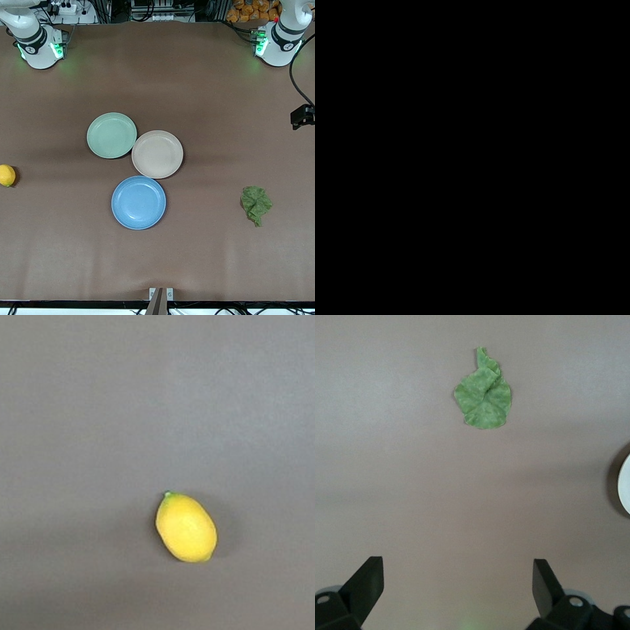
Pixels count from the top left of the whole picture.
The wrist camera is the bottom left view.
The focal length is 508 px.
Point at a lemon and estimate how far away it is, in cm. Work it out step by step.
Position in the image: (186, 528)
Opposite edges: (159, 502), (212, 555)
Size in the image = sqrt((212 - 159)^2 + (555 - 502)^2) = 75 px
Physical size ≈ 8.7 cm
Depth = focal length * physical size / size in the image = 508 * 8.7 / 75 = 58.9 cm
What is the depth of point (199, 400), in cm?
61.0
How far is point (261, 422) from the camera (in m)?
0.613
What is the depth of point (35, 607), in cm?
63.1
